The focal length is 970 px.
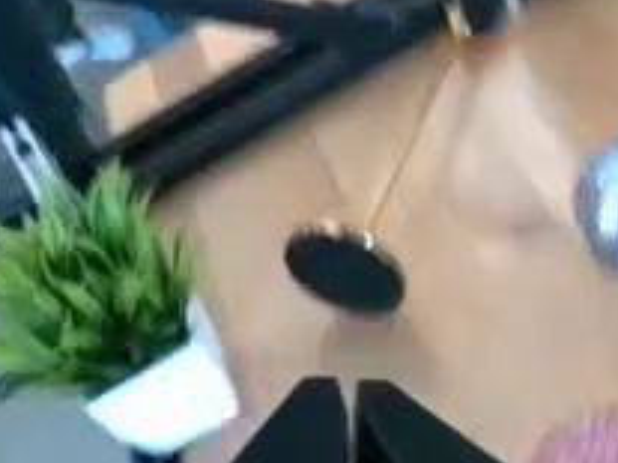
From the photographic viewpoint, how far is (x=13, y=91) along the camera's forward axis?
0.61 metres

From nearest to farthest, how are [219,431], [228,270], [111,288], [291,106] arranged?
[111,288] < [219,431] < [228,270] < [291,106]

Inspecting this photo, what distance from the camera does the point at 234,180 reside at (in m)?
0.66

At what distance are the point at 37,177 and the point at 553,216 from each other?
320 millimetres

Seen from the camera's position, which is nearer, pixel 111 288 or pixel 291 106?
pixel 111 288

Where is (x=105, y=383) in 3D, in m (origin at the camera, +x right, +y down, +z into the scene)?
(-0.099, 0.074, 0.465)

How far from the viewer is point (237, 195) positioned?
0.65 meters

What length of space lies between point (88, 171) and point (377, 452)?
60.1cm

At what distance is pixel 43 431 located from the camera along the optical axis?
1.85m

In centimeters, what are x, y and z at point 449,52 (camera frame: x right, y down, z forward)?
(9.1, -11.8, 64.8)

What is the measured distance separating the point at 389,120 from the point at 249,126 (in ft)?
0.34

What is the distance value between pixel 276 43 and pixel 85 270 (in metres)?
0.31

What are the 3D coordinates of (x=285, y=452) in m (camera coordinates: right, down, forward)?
(-0.002, 0.019, 0.084)

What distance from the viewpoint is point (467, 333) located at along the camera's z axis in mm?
490

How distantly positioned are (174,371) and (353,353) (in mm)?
97

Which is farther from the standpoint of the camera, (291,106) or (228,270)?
(291,106)

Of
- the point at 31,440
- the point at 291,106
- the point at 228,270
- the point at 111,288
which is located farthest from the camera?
the point at 31,440

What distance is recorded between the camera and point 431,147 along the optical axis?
593 mm

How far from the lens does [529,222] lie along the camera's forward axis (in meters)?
0.52

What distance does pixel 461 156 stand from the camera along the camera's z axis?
0.58 meters

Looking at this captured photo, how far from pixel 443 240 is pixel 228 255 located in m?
0.14

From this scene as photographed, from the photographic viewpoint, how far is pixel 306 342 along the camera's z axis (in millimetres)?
533
